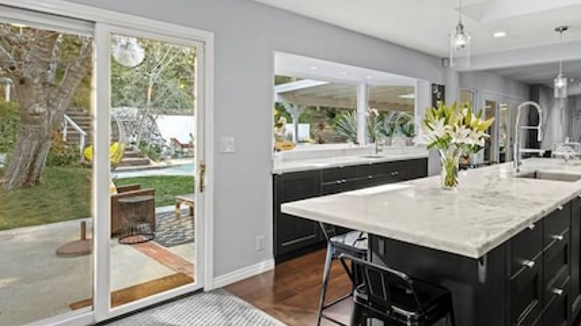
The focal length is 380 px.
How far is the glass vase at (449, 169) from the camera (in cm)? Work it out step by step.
Opposite edges: (449, 150), (451, 188)
Physical span ≈ 24.3 cm
Span in the image = √((451 − 449)² + (188 − 150)²) = 38 px
Depth = focal length × physical span ÷ span in the image = 380 × 24.3 ÷ 38 = 243.0 cm
